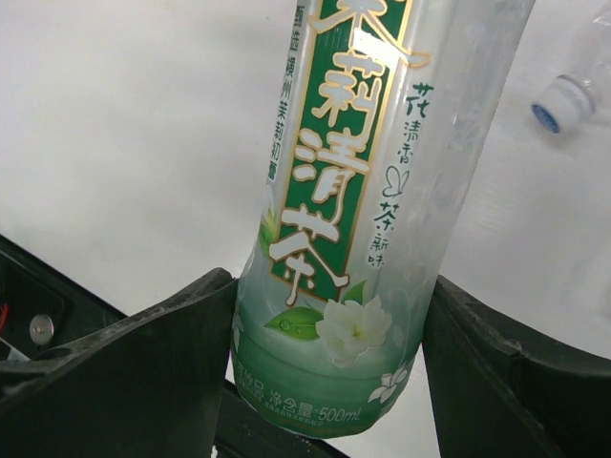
Going by depth from the camera, is the spot at x=15, y=19 the nearer one relative to the spot at x=498, y=364?
a) Yes b) No

b) No

Using depth, how far is the spot at x=498, y=364 from the spot at x=15, y=19?
a) 16 centimetres b) 31 centimetres c) 113 centimetres d) 59 centimetres

d) 59 centimetres

The spot at x=329, y=331 is how far from the camera?
a) 2 centimetres b) 6 centimetres c) 11 centimetres d) 4 centimetres

c) 11 centimetres

Please estimate how far the spot at x=507, y=114 lies from the spot at x=495, y=388.
a) 12 centimetres b) 27 centimetres c) 59 centimetres

b) 27 centimetres

Between the spot at x=495, y=388 and the spot at x=507, y=114, which is nearer the lens?
a) the spot at x=495, y=388 b) the spot at x=507, y=114

a) the spot at x=495, y=388

Does the spot at x=300, y=340 lie farther from the camera than the spot at x=538, y=306?
a) No b) Yes

a) No

Can you estimate how far the spot at x=538, y=306 is from the spot at x=329, y=331?
a) 23 centimetres b) 11 centimetres c) 5 centimetres

a) 23 centimetres

